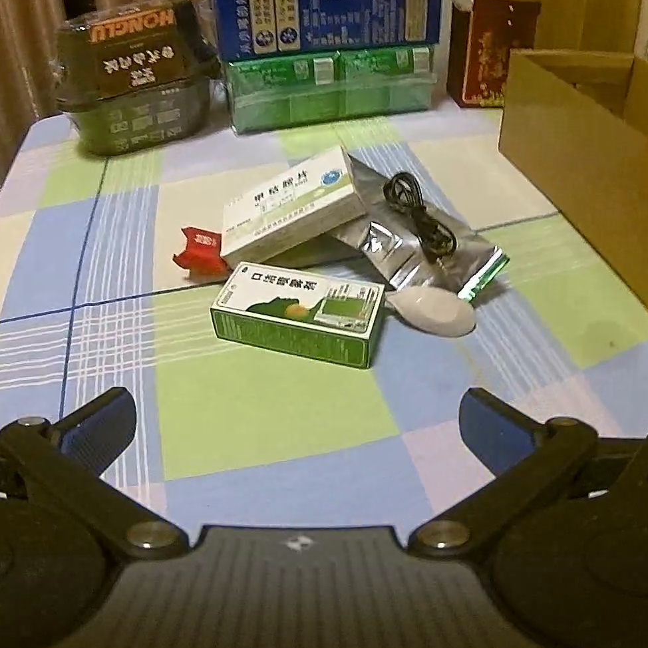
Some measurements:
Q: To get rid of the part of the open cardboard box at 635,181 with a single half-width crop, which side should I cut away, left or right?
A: right
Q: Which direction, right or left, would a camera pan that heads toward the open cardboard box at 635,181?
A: right
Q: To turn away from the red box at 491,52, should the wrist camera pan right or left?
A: left
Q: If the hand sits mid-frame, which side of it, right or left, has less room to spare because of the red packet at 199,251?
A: left
